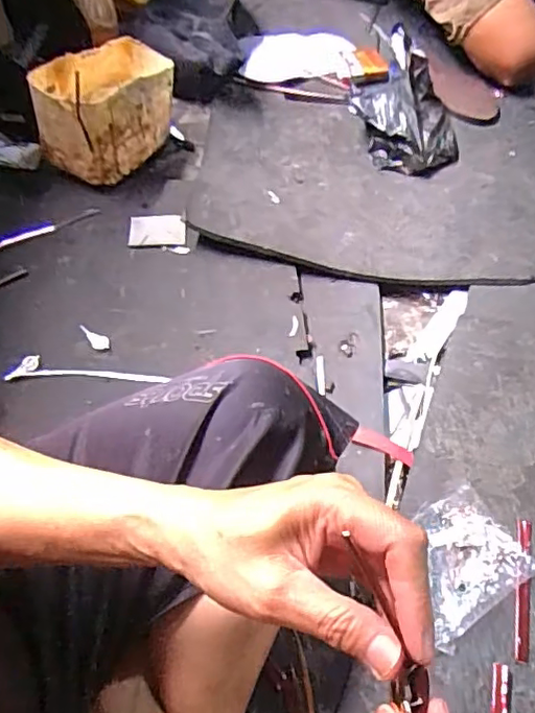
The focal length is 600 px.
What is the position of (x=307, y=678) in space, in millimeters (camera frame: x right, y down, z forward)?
(36, 300, 525)

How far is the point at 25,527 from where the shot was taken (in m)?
0.329

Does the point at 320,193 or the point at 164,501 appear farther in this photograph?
the point at 320,193

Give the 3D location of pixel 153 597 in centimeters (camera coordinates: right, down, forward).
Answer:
(-8.2, 17.5, 42.8)

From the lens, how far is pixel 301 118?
1.032 metres

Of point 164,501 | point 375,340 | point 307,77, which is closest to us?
point 164,501

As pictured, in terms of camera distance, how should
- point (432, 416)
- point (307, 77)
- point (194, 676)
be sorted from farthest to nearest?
1. point (307, 77)
2. point (432, 416)
3. point (194, 676)

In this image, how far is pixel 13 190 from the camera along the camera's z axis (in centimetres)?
87.1

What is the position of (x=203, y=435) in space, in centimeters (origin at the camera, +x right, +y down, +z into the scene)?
(-4.6, 6.0, 44.9)

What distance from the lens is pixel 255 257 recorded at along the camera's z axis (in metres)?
0.833

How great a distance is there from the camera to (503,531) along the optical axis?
23.14 inches

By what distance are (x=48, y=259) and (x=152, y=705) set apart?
556 mm

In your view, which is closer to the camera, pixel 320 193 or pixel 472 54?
pixel 320 193

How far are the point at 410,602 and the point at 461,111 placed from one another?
998mm

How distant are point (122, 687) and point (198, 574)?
25.1 cm

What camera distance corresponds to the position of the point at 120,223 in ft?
2.809

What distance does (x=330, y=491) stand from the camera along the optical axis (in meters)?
0.259

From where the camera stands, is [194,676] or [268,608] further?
[194,676]

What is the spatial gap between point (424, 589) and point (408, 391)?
51.3 cm

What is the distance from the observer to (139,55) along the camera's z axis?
0.937 meters

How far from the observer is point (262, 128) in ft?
3.290

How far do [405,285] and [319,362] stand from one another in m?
0.182

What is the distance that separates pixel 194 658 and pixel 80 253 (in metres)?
0.548
